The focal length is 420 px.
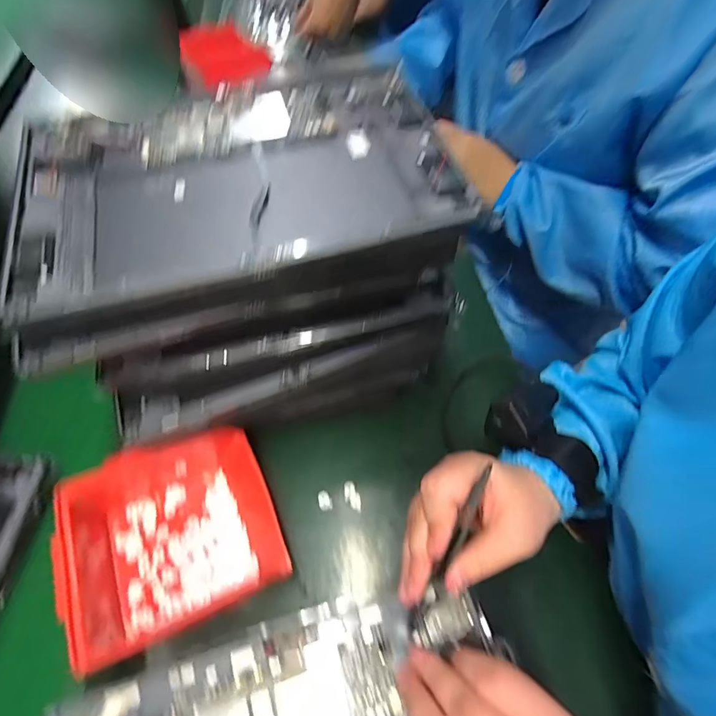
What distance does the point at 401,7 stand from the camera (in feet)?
2.49

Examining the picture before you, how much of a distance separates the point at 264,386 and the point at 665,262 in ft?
1.27

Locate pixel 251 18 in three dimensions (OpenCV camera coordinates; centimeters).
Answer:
(-24.7, -79.3, 101.3)

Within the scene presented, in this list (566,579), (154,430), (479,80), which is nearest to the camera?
(154,430)

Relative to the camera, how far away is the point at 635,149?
0.39 metres

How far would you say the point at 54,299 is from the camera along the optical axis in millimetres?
210

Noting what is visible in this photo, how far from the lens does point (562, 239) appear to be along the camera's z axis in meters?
0.46

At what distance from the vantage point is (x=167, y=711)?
23.1cm

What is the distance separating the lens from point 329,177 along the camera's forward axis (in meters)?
0.27

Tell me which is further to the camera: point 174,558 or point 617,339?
point 617,339

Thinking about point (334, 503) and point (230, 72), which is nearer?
point (334, 503)

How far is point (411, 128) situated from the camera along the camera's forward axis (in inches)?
11.13

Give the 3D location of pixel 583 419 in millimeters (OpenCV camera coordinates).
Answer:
(173, 48, 313)

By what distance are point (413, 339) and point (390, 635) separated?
0.20 metres

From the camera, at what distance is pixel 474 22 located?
0.55 metres

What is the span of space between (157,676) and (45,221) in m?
0.27

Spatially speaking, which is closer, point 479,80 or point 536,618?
point 536,618

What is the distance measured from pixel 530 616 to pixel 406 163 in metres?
0.34

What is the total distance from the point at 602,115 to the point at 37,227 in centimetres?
45.6

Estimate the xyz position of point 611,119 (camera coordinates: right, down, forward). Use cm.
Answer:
(23.2, -21.7, 38.5)

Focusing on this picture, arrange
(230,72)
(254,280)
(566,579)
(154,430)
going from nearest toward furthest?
1. (254,280)
2. (154,430)
3. (566,579)
4. (230,72)

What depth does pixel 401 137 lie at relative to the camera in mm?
280

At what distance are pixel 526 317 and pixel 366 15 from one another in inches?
25.25
